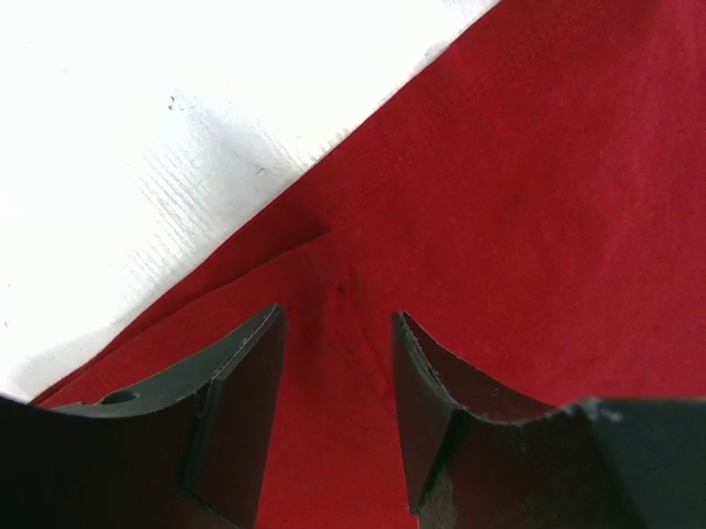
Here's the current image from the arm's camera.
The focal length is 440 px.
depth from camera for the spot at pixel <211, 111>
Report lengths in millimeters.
~154mm.
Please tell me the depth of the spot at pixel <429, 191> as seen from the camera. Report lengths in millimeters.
~180mm.
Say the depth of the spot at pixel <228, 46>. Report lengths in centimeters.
~14.9cm.
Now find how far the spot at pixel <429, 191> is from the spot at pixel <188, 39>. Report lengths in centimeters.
~10.5cm.
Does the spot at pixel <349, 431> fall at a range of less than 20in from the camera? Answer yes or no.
Yes.
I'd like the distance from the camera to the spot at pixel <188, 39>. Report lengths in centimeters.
~14.5cm.
